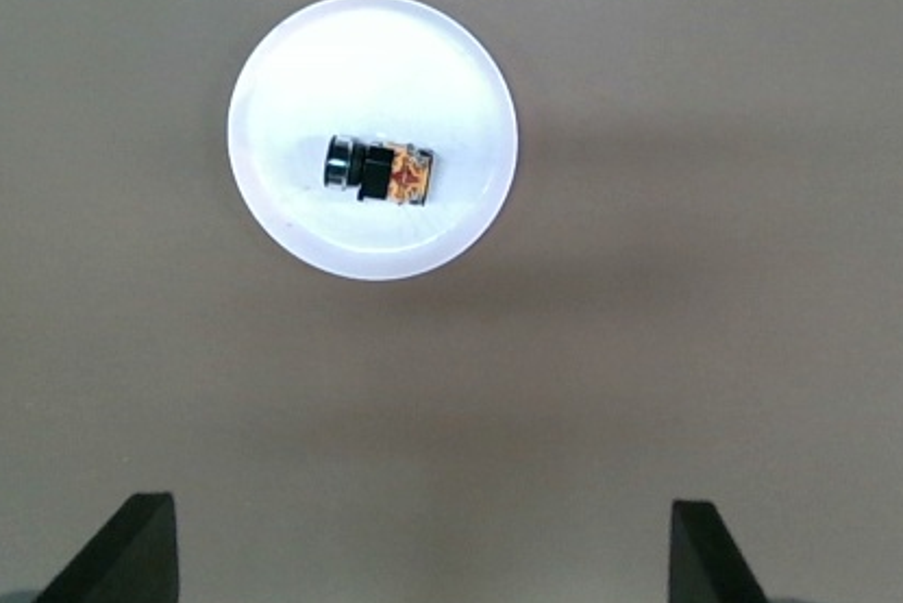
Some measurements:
Question: Please say if the plate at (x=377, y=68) is on the left or right of the tool.
Answer: left

Question: How far must I push the gripper forward so the fingertips line up with the plate in millimetres? Leave out the unit.
Answer: 397

